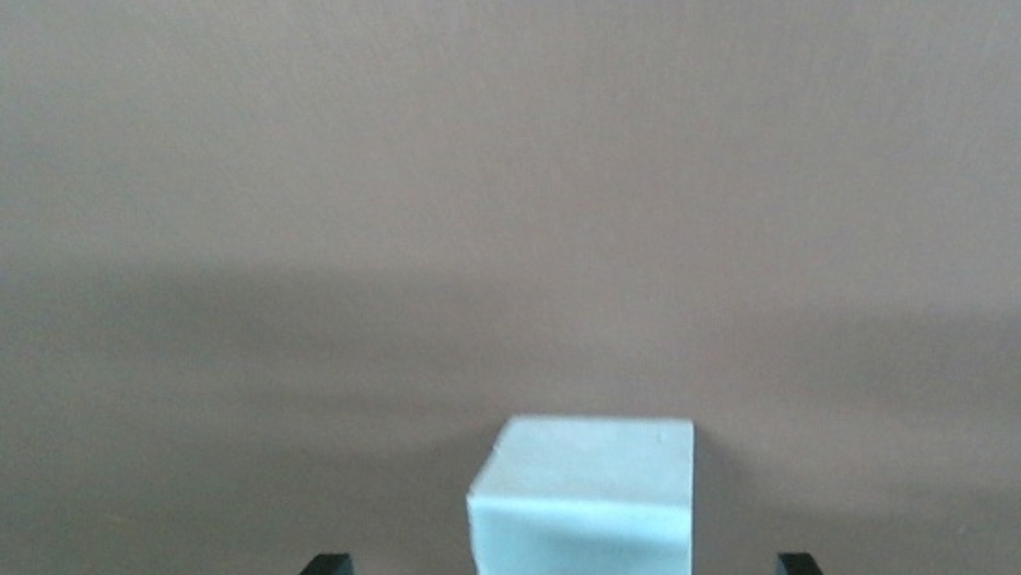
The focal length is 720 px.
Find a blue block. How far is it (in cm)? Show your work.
Position in the image: (588, 555)
Edges: (472, 552), (692, 557)
Span in the image = √((692 - 472)² + (557 - 552)²) = 220 px
Real span ≈ 5.4 cm
Distance = focal length · real span / span in the image = 720 · 5.4 / 220 = 17.7 cm
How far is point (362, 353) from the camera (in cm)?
24.3
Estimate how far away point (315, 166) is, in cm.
22.9
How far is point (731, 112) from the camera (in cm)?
21.5
